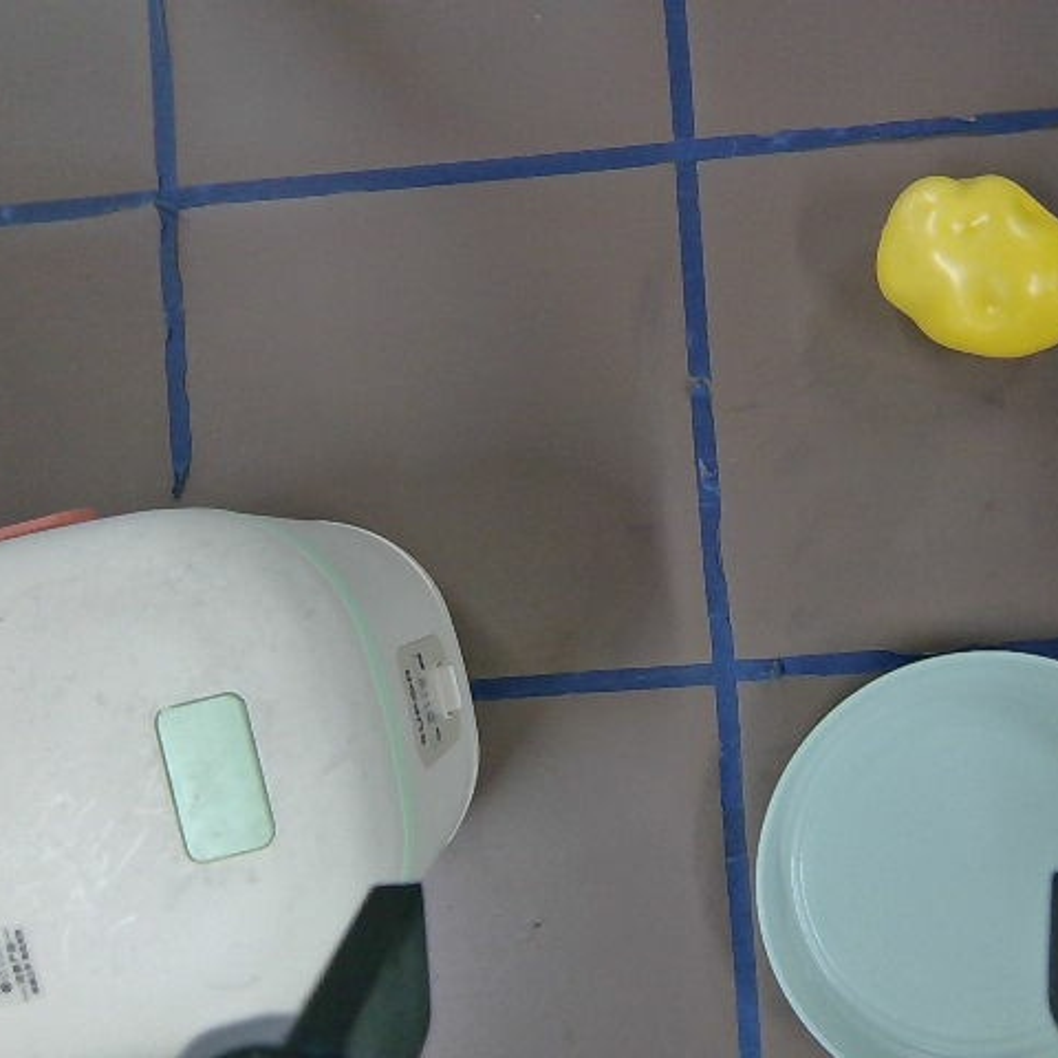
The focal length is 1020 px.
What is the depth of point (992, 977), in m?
0.458
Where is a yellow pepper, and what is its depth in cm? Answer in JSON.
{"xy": [981, 265], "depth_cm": 41.8}
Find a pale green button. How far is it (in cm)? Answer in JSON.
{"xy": [206, 737], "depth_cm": 28.7}
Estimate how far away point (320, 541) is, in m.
0.349
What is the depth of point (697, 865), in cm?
46.9
